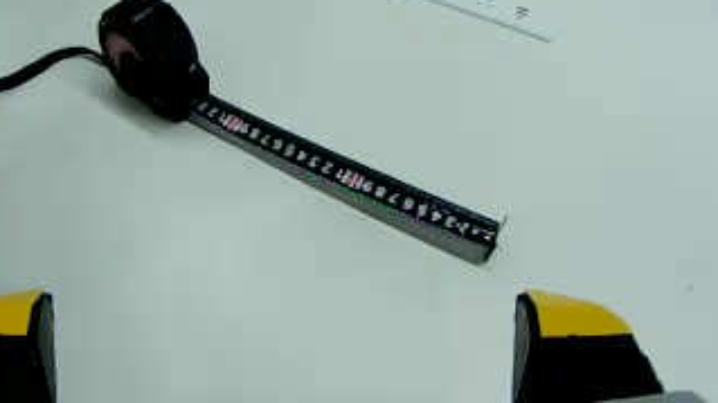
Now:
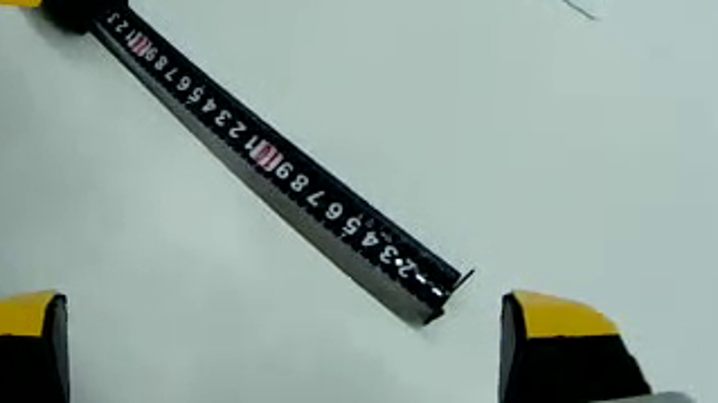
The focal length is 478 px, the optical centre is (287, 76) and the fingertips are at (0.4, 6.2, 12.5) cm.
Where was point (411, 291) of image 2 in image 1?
[469, 239]
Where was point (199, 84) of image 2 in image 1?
[289, 142]
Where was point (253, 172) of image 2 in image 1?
[347, 192]
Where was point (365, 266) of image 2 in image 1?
[438, 232]
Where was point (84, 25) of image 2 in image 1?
[182, 115]
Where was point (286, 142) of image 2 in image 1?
[364, 167]
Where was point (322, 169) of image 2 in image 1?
[395, 180]
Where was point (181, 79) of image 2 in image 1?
[274, 142]
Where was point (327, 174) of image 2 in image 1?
[398, 182]
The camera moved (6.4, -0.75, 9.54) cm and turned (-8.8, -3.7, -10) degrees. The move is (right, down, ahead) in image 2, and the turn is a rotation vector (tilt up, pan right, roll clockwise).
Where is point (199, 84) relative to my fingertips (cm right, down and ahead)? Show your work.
Match in image 1: (289, 142)
Lens distortion: small
With the camera's turn undone = (289, 142) rotated by (8.8, 3.7, 10) degrees = (315, 71)
Disparity in x = 315 − 199 = 116 px
Pixels from centre = 315 − 287 = 28 px
Depth = (focal length × move right − pixels from centre × move ahead) ÷ disparity = (478 × 6.4 − 28 × 9.54) ÷ 116 = (3059.2 − 267.12) ÷ 116 = 2792.08 ÷ 116 = 24.1 cm
Right of the camera = (x − centre x) × depth ÷ focal length = (199 − 287) × 24.1 ÷ 478 = -4.4 cm
Down from the camera = (y − centre y) × depth ÷ focal length = (84 − 76) × 24.1 ÷ 478 = 0.4 cm
Offset = (right, down, depth) − fingertips = (-4.4, 0.4, 24.1) − (0.4, 6.2, 12.5) = (-4.8, -5.8, 11.6) cm
Would the fingertips close on that exact spot? no
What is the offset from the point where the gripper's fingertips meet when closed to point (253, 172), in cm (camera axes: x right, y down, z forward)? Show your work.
Match in image 1: (347, 192)
Lens distortion: small
With the camera's turn undone = (347, 192) rotated by (8.8, 3.7, 10) degrees = (362, 129)
Disparity in x = 362 − 253 = 109 px
Pixels from centre = 362 − 287 = 75 px
Depth = (focal length × move right − pixels from centre × move ahead) ÷ disparity = (478 × 6.4 − 75 × 9.54) ÷ 109 = (3059.2 − 715.5) ÷ 109 = 2343.7 ÷ 109 = 21.5 cm
Right of the camera = (x − centre x) × depth ÷ focal length = (253 − 287) × 21.5 ÷ 478 = -1.5 cm
Down from the camera = (y − centre y) × depth ÷ focal length = (172 − 76) × 21.5 ÷ 478 = 4.3 cm
Offset = (right, down, depth) − fingertips = (-1.5, 4.3, 21.5) − (0.4, 6.2, 12.5) = (-1.9, -1.9, 9.0) cm
Would the fingertips close on that exact spot? no
